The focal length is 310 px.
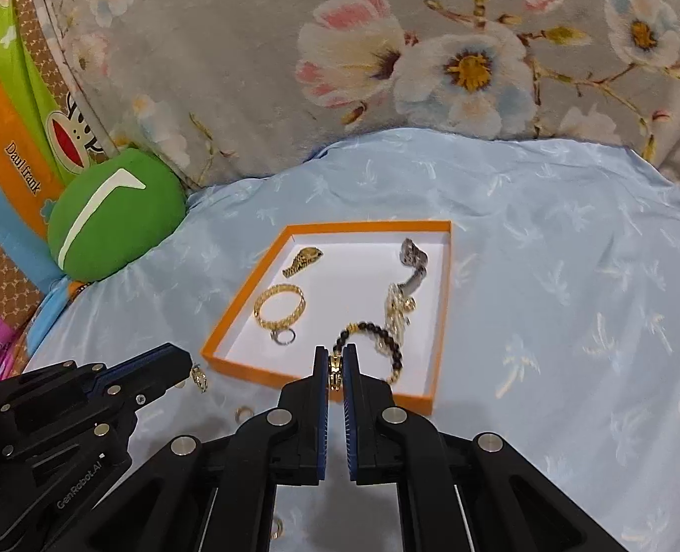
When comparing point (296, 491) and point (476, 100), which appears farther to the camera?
point (476, 100)

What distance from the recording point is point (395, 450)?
0.070 m

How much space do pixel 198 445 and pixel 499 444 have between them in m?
0.078

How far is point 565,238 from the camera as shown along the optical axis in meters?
0.277

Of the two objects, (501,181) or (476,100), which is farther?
(476,100)

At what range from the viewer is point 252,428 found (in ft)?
0.238

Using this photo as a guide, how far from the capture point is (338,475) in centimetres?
18.4

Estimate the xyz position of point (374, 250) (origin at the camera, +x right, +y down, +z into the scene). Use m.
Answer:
(0.040, -0.030, 0.360)

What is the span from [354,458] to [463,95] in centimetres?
47.1

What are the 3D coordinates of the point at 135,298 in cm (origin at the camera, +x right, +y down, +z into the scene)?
(-33.0, 3.5, 42.0)

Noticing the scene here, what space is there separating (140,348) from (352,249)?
11.85 inches

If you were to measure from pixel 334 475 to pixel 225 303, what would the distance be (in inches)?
9.51

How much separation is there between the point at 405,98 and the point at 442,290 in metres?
0.311

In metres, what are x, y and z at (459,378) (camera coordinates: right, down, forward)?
(0.093, 0.079, 0.219)

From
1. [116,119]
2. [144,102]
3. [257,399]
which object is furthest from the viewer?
[116,119]

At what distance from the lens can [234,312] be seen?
30.5 centimetres

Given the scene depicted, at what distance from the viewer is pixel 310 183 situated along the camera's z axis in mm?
487

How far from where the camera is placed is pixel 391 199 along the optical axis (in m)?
0.400

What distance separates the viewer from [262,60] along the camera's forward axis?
0.386m

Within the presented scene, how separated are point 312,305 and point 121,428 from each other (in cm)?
24.0

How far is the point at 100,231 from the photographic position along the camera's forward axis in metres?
0.493

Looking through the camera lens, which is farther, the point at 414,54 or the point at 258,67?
the point at 258,67

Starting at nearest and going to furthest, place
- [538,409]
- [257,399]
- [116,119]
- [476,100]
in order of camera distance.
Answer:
[538,409] → [257,399] → [476,100] → [116,119]
